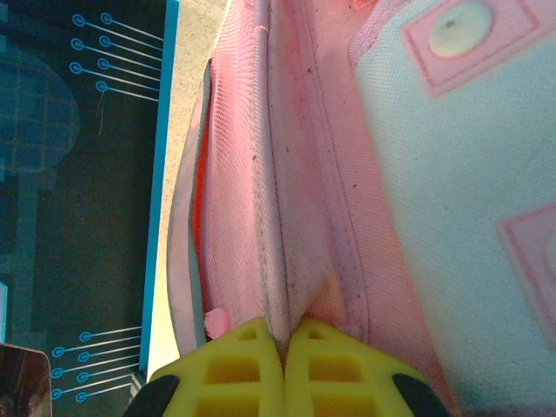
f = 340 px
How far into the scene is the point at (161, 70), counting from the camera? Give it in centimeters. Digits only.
62.1
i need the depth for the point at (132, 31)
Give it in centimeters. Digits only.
58.2
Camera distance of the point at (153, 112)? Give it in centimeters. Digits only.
62.3
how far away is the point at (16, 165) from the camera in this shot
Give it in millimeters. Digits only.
503
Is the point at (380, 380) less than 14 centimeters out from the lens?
yep
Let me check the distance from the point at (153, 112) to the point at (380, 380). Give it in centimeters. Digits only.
65.2
